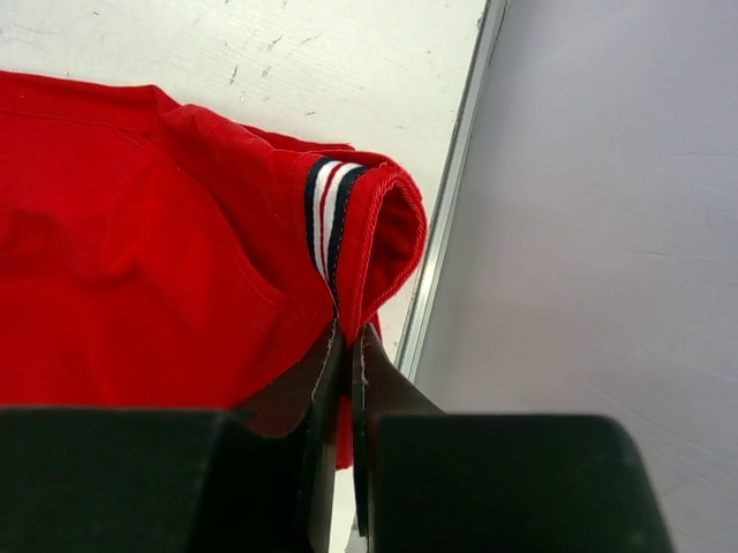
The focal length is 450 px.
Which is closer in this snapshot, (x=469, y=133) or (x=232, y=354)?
(x=232, y=354)

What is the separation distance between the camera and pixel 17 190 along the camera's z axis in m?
0.287

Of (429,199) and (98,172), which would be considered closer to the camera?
(98,172)

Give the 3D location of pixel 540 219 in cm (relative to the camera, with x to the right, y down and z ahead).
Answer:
(12.5, -4.7, 33.0)

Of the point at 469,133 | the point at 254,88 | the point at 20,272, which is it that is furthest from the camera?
the point at 469,133

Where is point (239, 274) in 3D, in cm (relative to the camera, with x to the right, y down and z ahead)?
(-8.2, -0.5, 28.4)

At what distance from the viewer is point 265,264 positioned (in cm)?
27.6

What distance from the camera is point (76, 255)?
28.6 centimetres

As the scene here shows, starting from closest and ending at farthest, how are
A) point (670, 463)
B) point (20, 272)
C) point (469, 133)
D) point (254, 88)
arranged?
1. point (670, 463)
2. point (20, 272)
3. point (254, 88)
4. point (469, 133)

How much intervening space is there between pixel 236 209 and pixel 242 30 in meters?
0.159

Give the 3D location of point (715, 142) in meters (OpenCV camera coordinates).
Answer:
(0.171, -0.070, 0.221)

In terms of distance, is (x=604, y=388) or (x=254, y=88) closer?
(x=604, y=388)

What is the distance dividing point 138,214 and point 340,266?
0.723 feet

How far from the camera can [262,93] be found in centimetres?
34.9

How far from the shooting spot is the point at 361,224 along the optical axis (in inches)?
4.93

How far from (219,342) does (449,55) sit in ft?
1.029

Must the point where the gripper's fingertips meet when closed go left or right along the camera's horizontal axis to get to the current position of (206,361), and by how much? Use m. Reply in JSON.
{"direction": "left", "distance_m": 0.097}

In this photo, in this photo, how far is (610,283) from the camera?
0.848 feet

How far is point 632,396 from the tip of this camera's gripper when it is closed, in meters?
0.168

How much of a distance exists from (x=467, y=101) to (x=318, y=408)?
0.403m

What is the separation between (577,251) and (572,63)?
0.156 m

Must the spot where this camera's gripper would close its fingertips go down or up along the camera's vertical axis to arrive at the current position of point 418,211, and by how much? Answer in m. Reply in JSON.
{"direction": "up", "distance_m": 0.039}

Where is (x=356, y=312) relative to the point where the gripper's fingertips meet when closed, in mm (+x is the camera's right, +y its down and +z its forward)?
(3, -8, -19)

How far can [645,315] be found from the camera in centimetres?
23.4

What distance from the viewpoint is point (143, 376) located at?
0.287 meters

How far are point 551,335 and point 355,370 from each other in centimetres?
22.7

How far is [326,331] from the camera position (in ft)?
0.441
